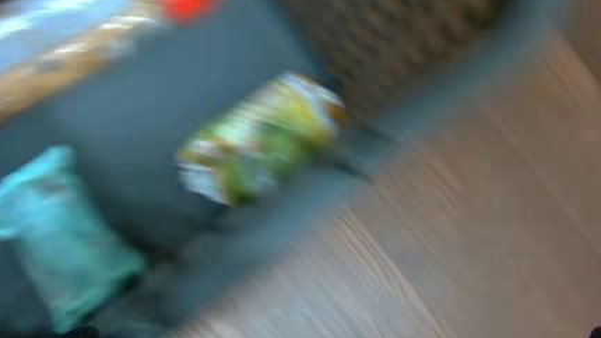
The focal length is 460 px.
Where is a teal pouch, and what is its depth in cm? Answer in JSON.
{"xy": [34, 212], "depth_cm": 34.2}
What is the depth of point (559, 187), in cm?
55.0
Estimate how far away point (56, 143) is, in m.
0.377
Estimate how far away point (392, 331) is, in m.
0.463
